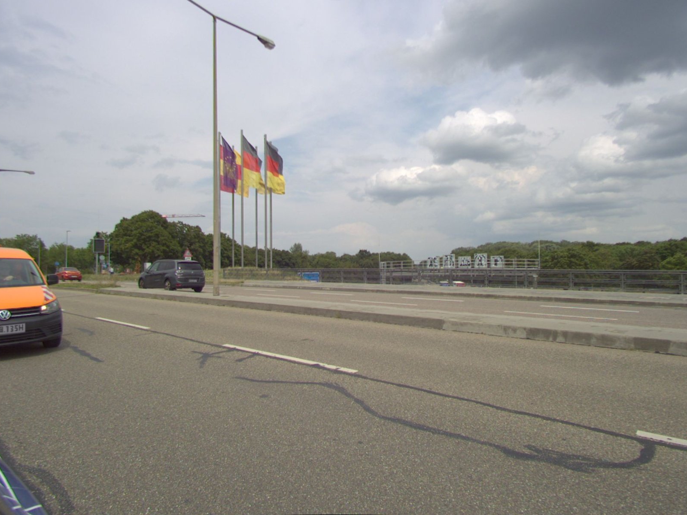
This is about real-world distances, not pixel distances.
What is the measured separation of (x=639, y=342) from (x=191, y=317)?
34.9 feet

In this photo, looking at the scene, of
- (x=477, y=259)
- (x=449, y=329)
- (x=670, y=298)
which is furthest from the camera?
(x=477, y=259)

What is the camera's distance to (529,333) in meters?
7.52

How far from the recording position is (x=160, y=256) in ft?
255

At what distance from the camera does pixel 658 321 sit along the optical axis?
1117 cm

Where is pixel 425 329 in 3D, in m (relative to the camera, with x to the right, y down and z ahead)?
(1.67, 1.44, 8.82)

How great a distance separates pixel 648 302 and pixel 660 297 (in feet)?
9.24

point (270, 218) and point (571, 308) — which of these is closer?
point (571, 308)

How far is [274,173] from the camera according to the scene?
61663 mm

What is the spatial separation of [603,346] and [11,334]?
10.0 m

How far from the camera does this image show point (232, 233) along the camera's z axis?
6527cm

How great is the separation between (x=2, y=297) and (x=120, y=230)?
7666 centimetres

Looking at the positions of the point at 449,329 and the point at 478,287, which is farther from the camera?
the point at 478,287

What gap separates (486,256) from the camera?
1936 inches

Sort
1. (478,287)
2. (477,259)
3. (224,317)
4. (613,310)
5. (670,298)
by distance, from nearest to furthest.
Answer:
(224,317) → (613,310) → (670,298) → (478,287) → (477,259)

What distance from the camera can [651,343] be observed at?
20.9ft

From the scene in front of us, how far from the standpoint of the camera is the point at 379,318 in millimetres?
9635

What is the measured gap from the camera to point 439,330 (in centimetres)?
863

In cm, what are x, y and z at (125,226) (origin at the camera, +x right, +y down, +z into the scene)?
(-3957, -542, 7706)

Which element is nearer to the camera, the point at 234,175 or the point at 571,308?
the point at 571,308

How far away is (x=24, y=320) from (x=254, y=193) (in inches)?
2353

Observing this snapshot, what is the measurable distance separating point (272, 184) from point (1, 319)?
55391 mm

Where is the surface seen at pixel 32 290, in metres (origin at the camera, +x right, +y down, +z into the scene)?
(-6.29, 0.64, 8.60)
